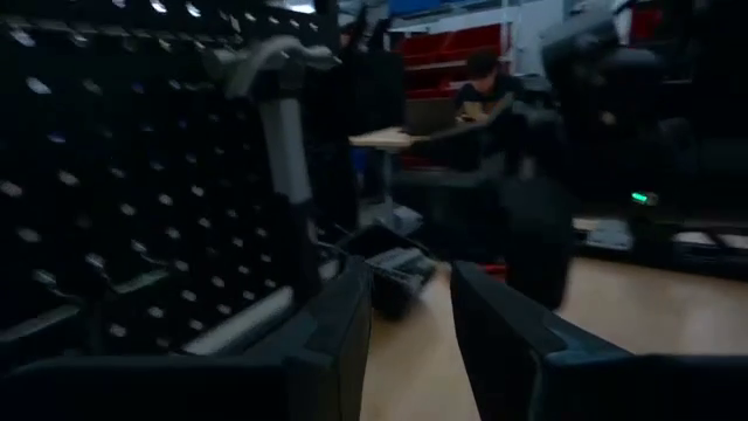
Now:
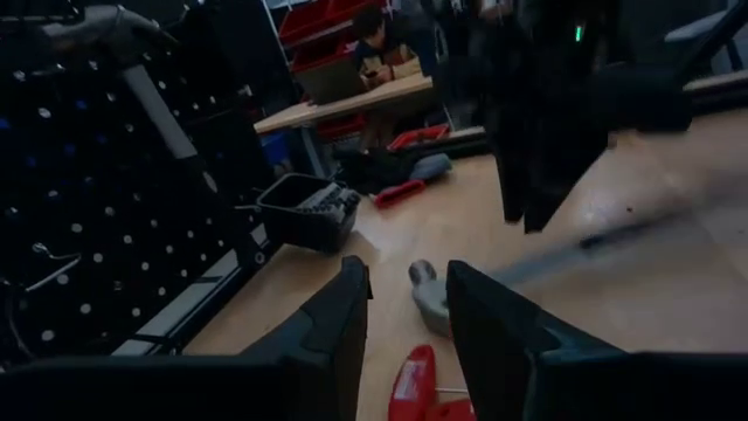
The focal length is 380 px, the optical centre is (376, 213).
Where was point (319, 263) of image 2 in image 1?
[380, 329]
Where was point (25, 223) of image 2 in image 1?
[134, 222]
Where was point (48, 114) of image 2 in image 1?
[184, 125]
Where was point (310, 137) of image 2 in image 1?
[391, 164]
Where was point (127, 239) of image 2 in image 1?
[212, 252]
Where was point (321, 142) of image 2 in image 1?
[401, 168]
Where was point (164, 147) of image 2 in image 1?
[270, 171]
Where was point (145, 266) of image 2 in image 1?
[220, 282]
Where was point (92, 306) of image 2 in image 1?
[165, 314]
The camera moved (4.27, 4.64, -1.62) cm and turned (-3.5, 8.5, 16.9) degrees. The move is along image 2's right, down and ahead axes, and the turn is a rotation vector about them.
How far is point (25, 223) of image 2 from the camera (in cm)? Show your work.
Same point in image 1: (134, 222)
Lens distortion: small
Corrected for the turn = (134, 222) rotated by (3.5, -8.5, -16.9) degrees = (60, 285)
Disparity in y = 285 - 223 = 62 px
Pixels from centre = 285 - 213 = 72 px
Depth = (focal length * move down - pixels from centre * move ahead) / disparity = (380 * 4.64 - 72 * (-1.62)) / 62 = (1763.2 - (-116.64)) / 62 = 1879.84 / 62 = 30.3 cm
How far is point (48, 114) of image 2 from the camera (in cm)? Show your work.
Same point in image 1: (184, 125)
Lens distortion: small
Corrected for the turn = (184, 125) rotated by (3.5, -8.5, -16.9) degrees = (81, 166)
Disparity in y = 166 - 114 = 52 px
Pixels from centre = 166 - 213 = -47 px
Depth = (focal length * move down - pixels from centre * move ahead) / disparity = (380 * 4.64 - (-47) * (-1.62)) / 52 = (1763.2 - 76.14) / 52 = 1687.06 / 52 = 32.4 cm
